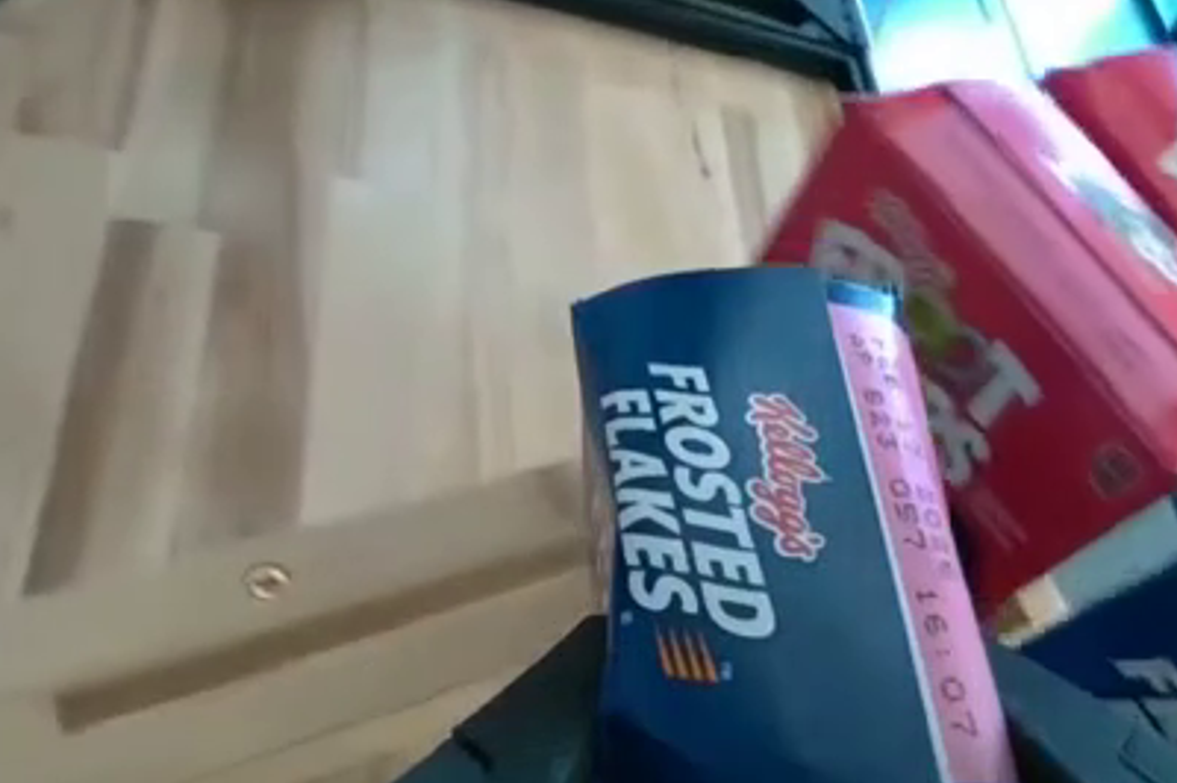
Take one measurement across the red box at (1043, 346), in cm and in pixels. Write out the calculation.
Actual span ≈ 6.9 cm
Edge pixels: (883, 101), (1146, 502)
Span in the image = √((1146 - 883)² + (502 - 101)²) = 480 px
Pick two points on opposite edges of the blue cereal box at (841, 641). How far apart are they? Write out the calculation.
Actual span ≈ 3.3 cm
Edge pixels: (609, 650), (980, 637)
Span in the image = √((980 - 609)² + (650 - 637)²) = 371 px
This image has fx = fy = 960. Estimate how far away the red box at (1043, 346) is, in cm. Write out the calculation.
Distance = focal length × actual span / span in the image = 960 × 6.9 / 480 = 13.8 cm
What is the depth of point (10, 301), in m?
0.378
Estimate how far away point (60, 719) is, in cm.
17.5
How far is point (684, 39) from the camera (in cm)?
62.5
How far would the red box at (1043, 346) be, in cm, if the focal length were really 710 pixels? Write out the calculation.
Distance = focal length × actual span / span in the image = 710 × 6.9 / 480 = 10.2 cm
